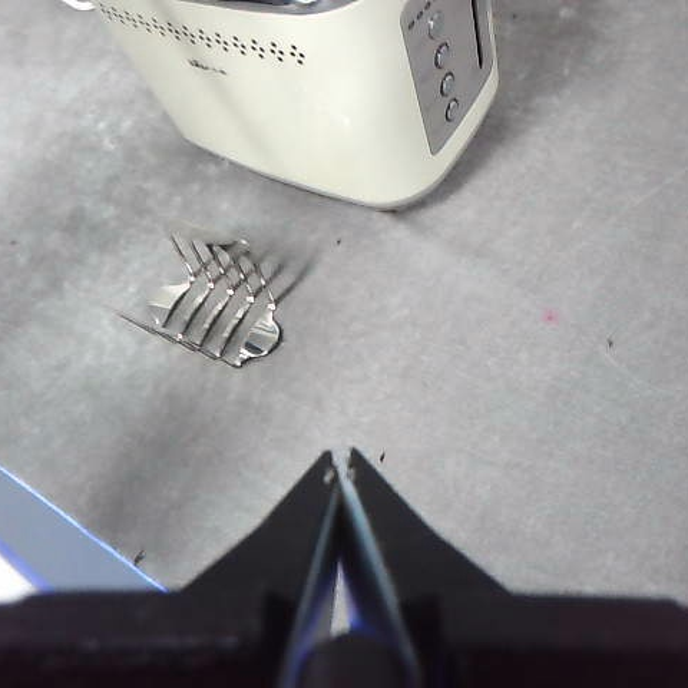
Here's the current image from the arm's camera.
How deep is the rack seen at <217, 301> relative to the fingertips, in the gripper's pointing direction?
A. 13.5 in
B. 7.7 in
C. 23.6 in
A. 13.5 in
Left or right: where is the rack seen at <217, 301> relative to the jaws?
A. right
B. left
B. left
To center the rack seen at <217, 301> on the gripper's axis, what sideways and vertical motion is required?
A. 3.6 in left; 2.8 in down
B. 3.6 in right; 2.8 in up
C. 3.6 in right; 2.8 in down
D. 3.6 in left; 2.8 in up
A. 3.6 in left; 2.8 in down
